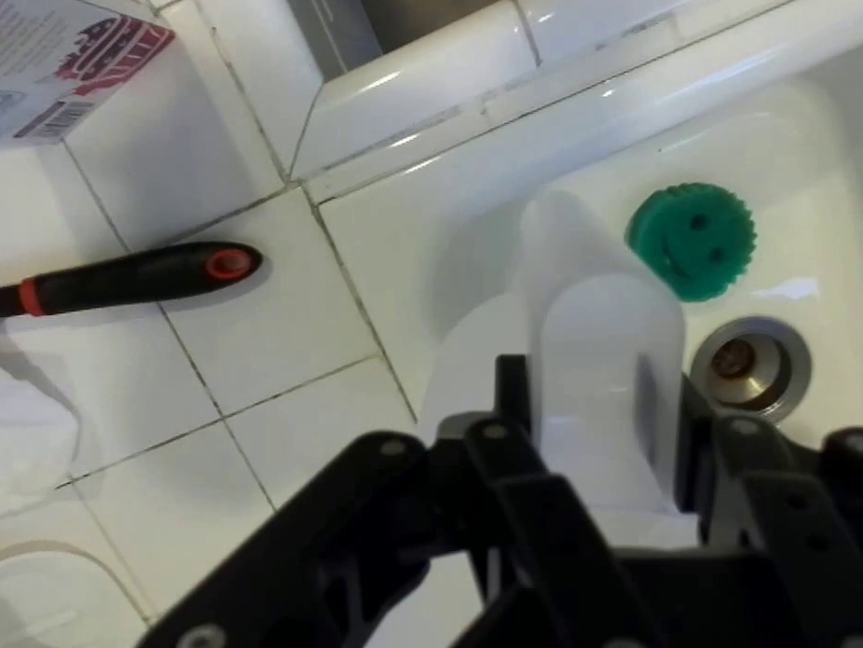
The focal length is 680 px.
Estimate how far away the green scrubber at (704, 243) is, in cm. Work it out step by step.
Real span ≈ 10.1 cm
Endpoints: (654, 193), (737, 276)
Span in pixels = sqrt((737 - 654)^2 + (276 - 193)^2) = 117 px
Depth = focal length * real span / span in pixels = 680 * 10.1 / 117 = 58.7 cm
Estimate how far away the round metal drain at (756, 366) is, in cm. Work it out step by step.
Real span ≈ 11.2 cm
Endpoints: (698, 351), (809, 380)
Span in pixels = sqrt((809 - 698)^2 + (380 - 351)^2) = 115 px
Depth = focal length * real span / span in pixels = 680 * 11.2 / 115 = 66.2 cm
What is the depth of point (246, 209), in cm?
39.8
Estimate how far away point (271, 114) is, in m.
0.382
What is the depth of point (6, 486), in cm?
43.9
